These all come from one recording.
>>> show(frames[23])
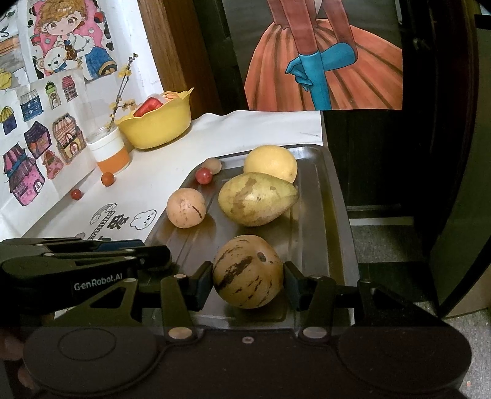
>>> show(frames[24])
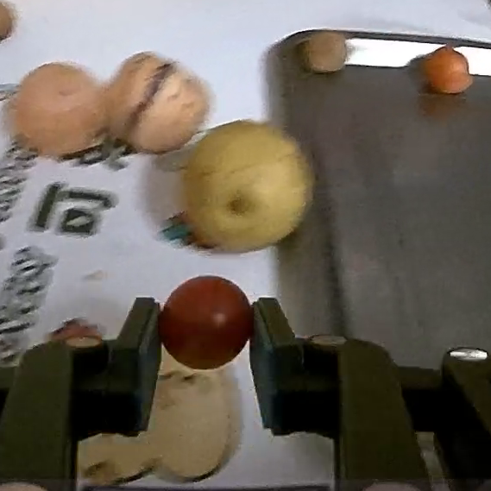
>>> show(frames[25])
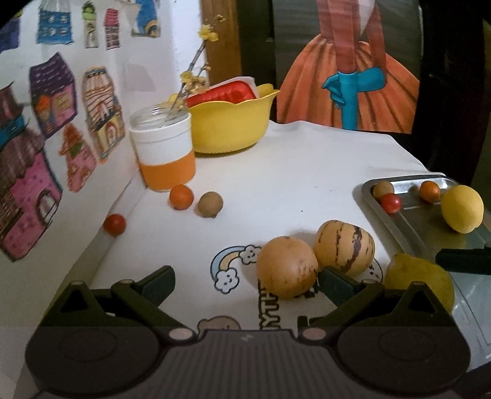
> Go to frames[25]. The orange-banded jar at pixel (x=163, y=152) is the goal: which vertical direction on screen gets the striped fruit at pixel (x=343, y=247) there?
up
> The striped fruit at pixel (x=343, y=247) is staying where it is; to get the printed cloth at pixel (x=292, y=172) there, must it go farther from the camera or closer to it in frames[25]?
closer
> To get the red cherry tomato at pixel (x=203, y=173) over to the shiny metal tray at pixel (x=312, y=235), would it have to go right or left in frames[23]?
right
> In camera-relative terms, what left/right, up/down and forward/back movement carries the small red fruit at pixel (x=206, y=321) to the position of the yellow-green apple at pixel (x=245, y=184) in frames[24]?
right: 1.5 centimeters, up: 2.8 centimeters, forward: 9.6 centimeters
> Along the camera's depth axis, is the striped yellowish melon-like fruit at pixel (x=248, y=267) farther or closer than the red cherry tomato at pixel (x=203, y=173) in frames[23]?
closer
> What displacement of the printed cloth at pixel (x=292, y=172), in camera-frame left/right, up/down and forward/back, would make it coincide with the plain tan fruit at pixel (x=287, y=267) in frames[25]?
left: 3.8 centimeters, down: 9.7 centimeters, back: 17.5 centimeters
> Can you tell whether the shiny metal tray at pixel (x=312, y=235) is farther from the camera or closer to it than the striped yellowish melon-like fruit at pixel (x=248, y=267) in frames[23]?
farther
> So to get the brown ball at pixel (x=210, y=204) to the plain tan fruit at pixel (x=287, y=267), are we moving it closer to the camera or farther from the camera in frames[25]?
closer
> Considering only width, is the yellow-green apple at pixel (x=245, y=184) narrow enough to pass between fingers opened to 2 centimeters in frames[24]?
no
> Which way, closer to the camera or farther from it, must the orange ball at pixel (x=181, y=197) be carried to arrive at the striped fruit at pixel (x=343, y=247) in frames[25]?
closer
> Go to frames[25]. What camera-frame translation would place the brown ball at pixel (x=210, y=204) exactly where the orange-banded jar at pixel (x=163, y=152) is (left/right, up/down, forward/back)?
left: 6.4 centimeters, up: 6.5 centimeters, forward: 2.0 centimeters
